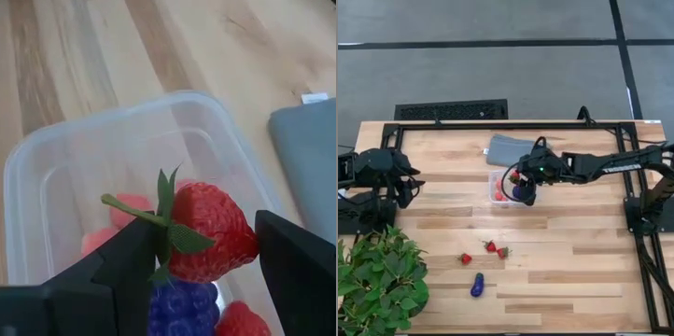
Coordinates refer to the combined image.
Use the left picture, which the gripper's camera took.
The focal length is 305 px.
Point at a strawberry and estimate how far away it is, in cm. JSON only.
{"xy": [204, 234], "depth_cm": 9.7}
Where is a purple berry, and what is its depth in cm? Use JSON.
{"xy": [185, 312], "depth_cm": 15.1}
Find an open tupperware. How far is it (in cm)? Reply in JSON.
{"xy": [56, 188], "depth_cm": 24.1}
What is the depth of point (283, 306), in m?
0.083
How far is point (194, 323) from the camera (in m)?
0.149
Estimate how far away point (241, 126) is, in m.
0.266
